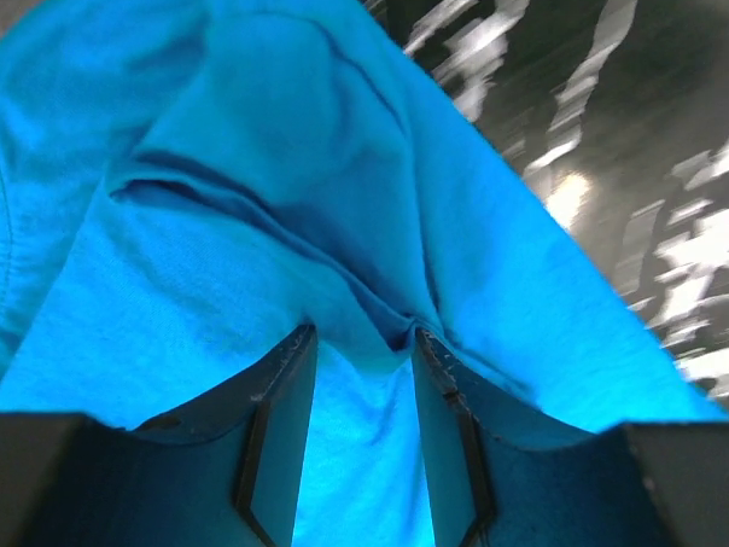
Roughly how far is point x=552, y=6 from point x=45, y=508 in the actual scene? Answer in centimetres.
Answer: 13.1 cm
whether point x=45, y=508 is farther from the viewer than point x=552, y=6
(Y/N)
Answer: N
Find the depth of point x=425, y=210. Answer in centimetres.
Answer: 13.1 cm
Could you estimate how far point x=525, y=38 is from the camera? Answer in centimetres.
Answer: 11.4 cm
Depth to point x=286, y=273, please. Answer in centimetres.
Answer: 13.7 cm
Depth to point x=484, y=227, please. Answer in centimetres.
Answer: 13.4 cm
